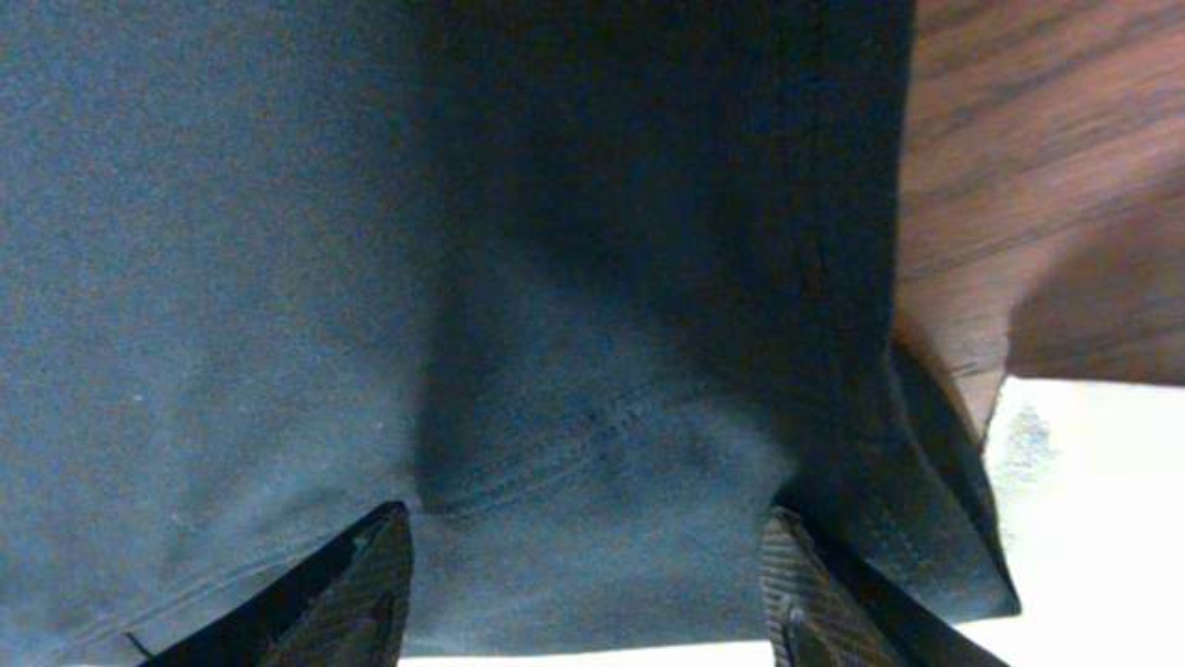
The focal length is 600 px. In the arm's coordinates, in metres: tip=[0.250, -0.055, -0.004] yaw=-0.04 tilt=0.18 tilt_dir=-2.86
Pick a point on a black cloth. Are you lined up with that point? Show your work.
Black cloth: pixel (447, 252)
Where the gripper would land: (594, 514)
Gap right in the picture ≈ -0.023 m
Gap up in the picture ≈ 0.044 m
Picture right, in the arm's axes = (cos(yaw), sin(yaw)) = (cos(-0.04), sin(-0.04)) = (0.999, -0.040)
Picture up, in the arm's axes = (-sin(yaw), cos(yaw)) = (0.040, 0.999)
Move = gap right × picture right + gap up × picture up = -0.023 × (0.999, -0.040) + 0.044 × (0.040, 0.999) = (-0.021, 0.045) m
New position = tip + move = (0.250, -0.055) + (-0.021, 0.045) = (0.229, -0.010) m
Length of the move = √((-0.021)² + 0.045²) = 0.050 m
Lined up (within 0.02 m)? 0.050 ≥ 0.02, so no
